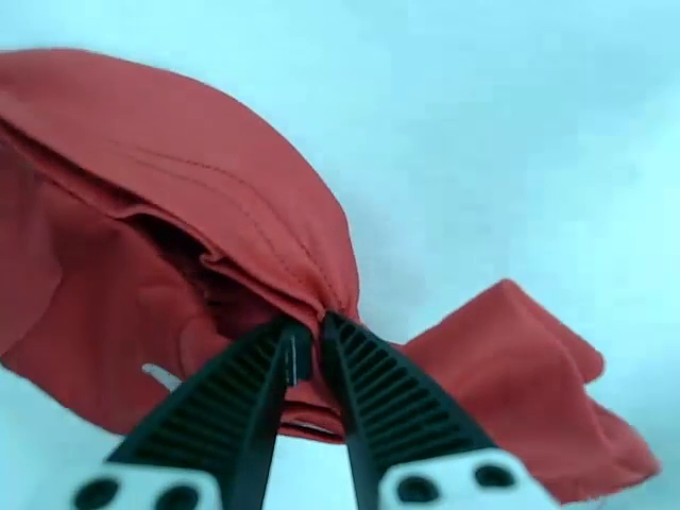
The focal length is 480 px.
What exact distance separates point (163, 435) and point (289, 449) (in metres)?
0.16

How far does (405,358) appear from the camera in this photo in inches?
4.21

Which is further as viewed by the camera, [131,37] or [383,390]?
[131,37]

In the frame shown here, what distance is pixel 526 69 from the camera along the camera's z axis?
176mm

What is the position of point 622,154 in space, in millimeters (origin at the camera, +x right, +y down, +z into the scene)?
(108, -39, 185)

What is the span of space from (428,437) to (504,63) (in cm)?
14.3

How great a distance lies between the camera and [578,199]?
191 millimetres

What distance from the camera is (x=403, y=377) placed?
102mm

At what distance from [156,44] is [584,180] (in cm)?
16.9

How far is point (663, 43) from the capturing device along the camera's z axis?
0.565 feet

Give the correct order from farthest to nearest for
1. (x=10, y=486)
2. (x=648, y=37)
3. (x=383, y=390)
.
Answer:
(x=10, y=486) → (x=648, y=37) → (x=383, y=390)

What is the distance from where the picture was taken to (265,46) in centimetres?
17.4

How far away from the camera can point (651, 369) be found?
0.21 meters

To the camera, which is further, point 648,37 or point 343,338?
point 648,37

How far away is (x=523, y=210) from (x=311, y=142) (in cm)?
8.9

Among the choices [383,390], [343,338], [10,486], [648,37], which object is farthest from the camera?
[10,486]

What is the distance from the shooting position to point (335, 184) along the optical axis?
7.48 inches

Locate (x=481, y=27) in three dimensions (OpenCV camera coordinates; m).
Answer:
(0.051, -0.082, 0.172)

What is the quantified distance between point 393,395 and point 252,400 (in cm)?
2.9

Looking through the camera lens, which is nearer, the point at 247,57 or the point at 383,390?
the point at 383,390

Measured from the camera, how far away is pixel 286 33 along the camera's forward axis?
17.3cm

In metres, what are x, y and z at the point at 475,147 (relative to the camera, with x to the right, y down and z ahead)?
(0.052, -0.042, 0.185)

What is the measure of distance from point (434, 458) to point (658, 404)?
0.19m
